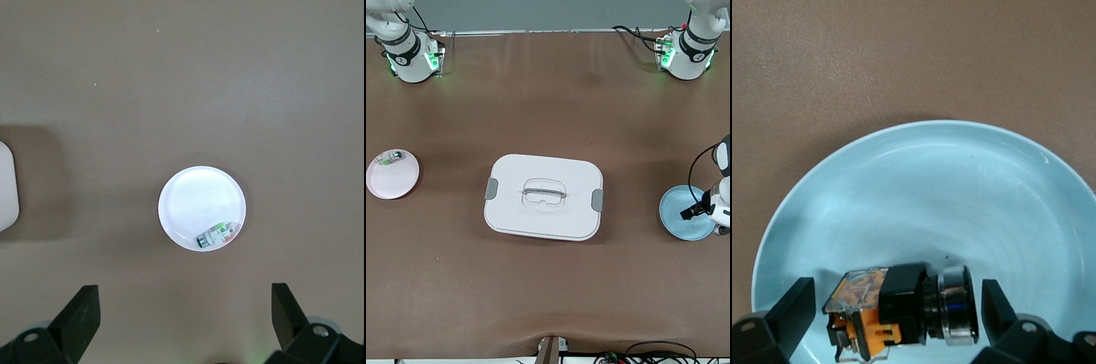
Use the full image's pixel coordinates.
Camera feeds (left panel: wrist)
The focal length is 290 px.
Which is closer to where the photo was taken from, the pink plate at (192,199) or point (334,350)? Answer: Point (334,350).
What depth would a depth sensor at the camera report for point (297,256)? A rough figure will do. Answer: 0.63 metres.
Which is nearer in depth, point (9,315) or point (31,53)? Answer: Point (31,53).
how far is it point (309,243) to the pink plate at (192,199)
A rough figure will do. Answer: 0.28 metres.
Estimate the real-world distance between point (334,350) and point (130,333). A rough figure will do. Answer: 0.70 metres.
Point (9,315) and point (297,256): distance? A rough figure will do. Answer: 0.69 metres.
